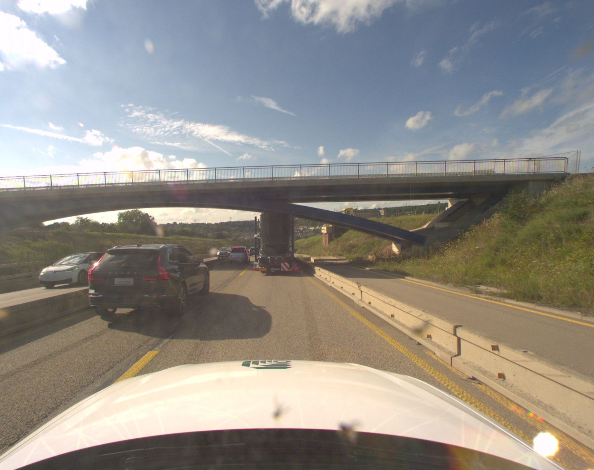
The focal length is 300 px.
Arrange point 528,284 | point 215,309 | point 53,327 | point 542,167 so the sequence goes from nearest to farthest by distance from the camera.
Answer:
1. point 53,327
2. point 215,309
3. point 528,284
4. point 542,167

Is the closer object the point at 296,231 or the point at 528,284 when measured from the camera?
the point at 528,284

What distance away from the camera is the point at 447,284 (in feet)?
37.3

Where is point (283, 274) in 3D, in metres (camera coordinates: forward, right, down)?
(16.61, -0.84, 2.13)

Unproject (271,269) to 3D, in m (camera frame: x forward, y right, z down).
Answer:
(15.86, -1.47, 1.81)

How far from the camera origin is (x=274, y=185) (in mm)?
26045

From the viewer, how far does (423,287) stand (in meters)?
11.1

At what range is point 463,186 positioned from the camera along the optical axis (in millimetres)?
30234

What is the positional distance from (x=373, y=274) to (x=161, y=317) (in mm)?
12467

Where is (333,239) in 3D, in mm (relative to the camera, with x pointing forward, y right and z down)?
(60691, 6699, 920)

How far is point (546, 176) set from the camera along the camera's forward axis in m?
28.1

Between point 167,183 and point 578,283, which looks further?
point 167,183

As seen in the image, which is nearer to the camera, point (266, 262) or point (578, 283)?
point (578, 283)

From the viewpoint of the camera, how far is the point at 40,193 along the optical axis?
24.2 m

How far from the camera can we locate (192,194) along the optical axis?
27944mm

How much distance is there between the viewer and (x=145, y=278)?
5.10 m

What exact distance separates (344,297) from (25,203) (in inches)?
1314

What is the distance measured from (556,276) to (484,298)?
1.60 meters

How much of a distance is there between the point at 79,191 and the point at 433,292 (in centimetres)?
2816

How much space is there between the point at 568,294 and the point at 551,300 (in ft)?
1.47

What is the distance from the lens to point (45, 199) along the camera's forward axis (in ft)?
87.1

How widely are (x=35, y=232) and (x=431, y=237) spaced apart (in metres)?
74.4

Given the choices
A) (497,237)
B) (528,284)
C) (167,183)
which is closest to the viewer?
(528,284)
